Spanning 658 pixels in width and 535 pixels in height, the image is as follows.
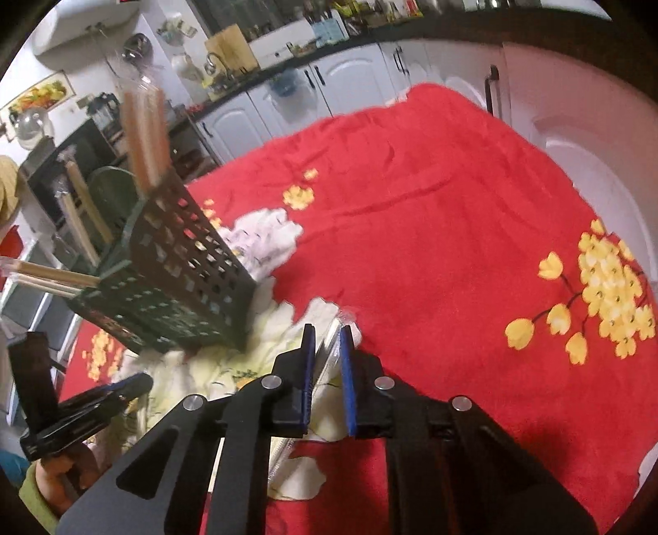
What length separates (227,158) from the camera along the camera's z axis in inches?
61.68

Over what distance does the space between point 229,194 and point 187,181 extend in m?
1.244

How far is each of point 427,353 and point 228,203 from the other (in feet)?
1.024

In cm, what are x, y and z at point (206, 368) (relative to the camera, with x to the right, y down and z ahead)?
(-9.4, 7.8, 16.9)

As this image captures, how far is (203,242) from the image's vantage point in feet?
0.534

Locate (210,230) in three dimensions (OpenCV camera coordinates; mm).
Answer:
(-88, -28, 173)

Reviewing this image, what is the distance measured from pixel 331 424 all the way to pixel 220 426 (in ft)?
0.239

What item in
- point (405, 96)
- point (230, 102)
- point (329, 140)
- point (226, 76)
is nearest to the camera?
point (329, 140)

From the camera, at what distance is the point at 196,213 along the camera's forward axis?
16.0 cm

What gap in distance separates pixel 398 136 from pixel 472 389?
0.900ft

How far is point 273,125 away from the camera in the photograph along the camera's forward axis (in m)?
1.392

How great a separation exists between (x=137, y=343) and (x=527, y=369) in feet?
1.061

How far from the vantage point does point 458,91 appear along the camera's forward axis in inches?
15.59

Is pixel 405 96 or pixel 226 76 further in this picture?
pixel 226 76

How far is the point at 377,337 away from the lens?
0.451 ft

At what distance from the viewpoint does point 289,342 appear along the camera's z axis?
158 millimetres

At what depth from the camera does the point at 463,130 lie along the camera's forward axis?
227 millimetres

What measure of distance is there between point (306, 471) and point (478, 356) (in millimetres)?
108

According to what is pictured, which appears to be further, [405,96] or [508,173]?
[405,96]

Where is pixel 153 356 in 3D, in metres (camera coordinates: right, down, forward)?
(-0.178, 0.090, 0.200)

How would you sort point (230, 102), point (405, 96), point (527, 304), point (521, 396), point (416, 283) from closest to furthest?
point (521, 396), point (527, 304), point (416, 283), point (405, 96), point (230, 102)

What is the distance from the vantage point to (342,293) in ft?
0.543

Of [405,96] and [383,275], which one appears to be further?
[405,96]
